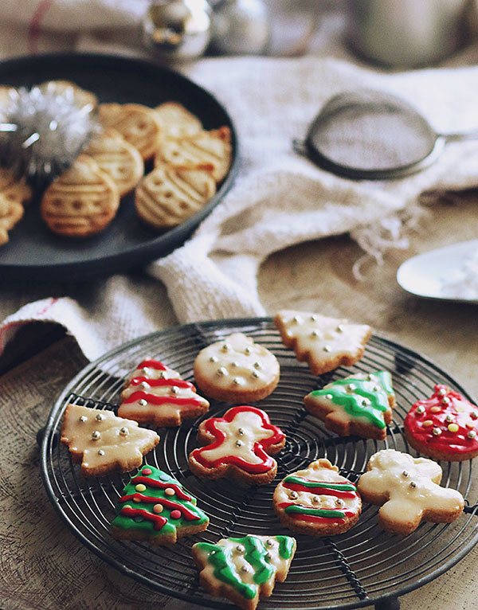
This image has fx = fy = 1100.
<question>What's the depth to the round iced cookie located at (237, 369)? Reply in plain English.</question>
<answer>I'd estimate 64.6 cm.</answer>
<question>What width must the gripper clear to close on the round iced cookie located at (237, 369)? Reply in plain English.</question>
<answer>About 5.0 cm, judging by the image.</answer>
